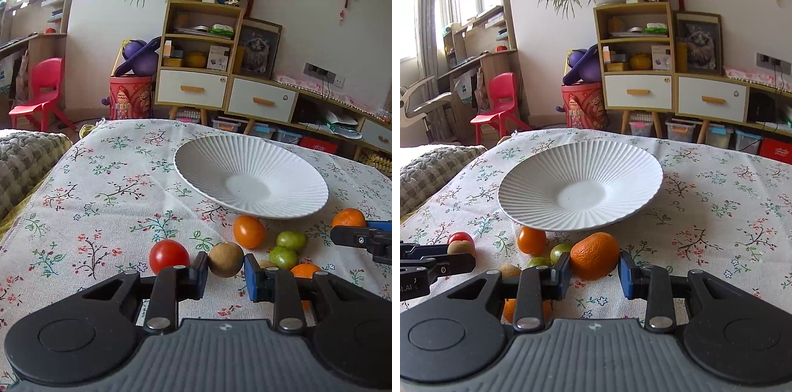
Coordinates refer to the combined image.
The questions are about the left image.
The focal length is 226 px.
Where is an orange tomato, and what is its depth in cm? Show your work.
Location: (249, 231)
Opposite edges: (232, 230), (265, 234)
Span in pixels = √((265 − 232)² + (234 − 230)²) = 33 px
True span ≈ 3.4 cm
Depth = focal length × true span ÷ span in pixels = 226 × 3.4 ÷ 33 = 23.3 cm
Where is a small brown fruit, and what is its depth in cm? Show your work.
Location: (225, 260)
Opposite edges: (224, 241), (228, 277)
Span in pixels = √((228 − 224)² + (277 − 241)²) = 36 px
True span ≈ 2.3 cm
Depth = focal length × true span ÷ span in pixels = 226 × 2.3 ÷ 36 = 14.4 cm
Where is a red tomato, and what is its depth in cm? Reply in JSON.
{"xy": [168, 257], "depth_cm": 16.6}
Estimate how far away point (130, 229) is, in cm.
21.6
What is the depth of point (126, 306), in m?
0.071
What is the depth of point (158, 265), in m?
0.164
